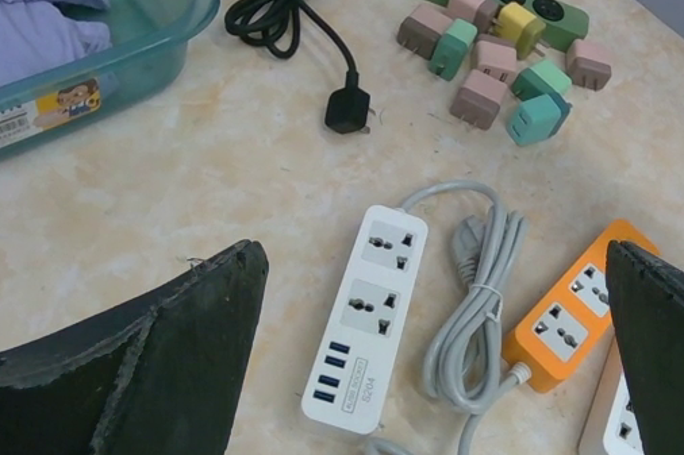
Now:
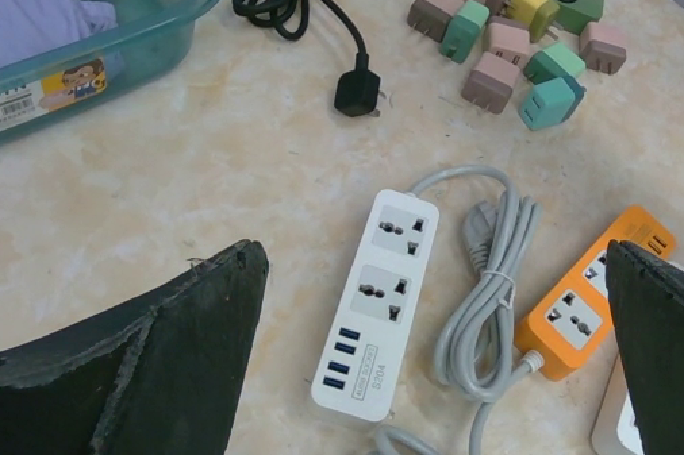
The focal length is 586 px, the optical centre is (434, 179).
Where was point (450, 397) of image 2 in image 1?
[439, 410]
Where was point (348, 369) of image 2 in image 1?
[338, 382]
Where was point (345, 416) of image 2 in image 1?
[335, 429]
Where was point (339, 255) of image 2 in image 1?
[330, 270]
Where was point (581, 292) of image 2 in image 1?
[568, 304]
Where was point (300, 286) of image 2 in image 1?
[291, 301]
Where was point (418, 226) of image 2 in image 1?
[407, 240]
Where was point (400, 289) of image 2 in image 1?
[390, 303]
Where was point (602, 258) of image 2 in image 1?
[589, 269]
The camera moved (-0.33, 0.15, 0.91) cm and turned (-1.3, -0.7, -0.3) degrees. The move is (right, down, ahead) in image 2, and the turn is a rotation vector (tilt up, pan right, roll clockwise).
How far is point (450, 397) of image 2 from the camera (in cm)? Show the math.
Same point in image 1: (439, 410)
Lens distortion: small
Corrected for the turn = (439, 410) rotated by (1.3, 0.7, 0.3) degrees = (445, 395)
Parallax in x = 445 - 450 = -5 px, too small to triangulate
Estimated depth ≈ 38.7 cm
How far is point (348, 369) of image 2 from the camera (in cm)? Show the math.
Same point in image 1: (338, 382)
Lens distortion: small
Corrected for the turn = (338, 382) rotated by (1.3, 0.7, 0.3) degrees = (345, 366)
Parallax in x = 345 - 348 = -3 px, too small to triangulate
Estimated depth ≈ 35.0 cm
